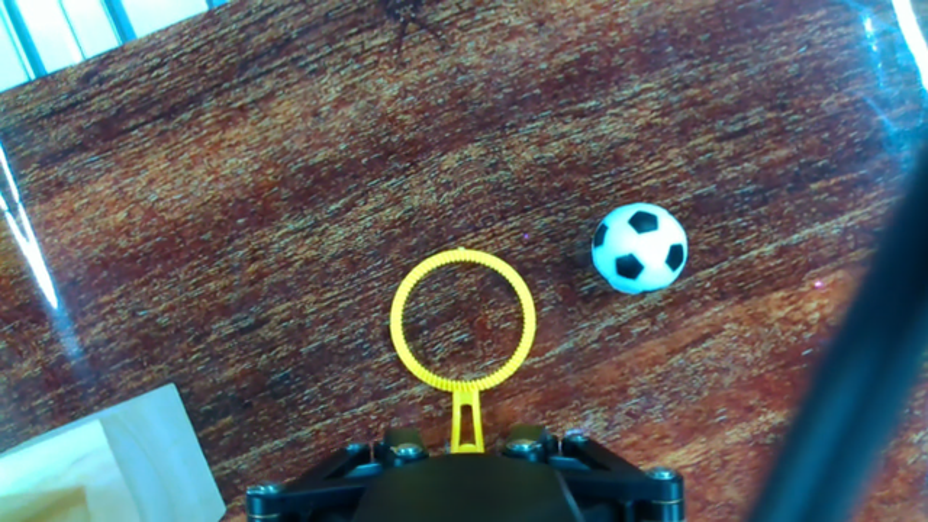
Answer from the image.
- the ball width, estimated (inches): 1.4
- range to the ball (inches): 9.1
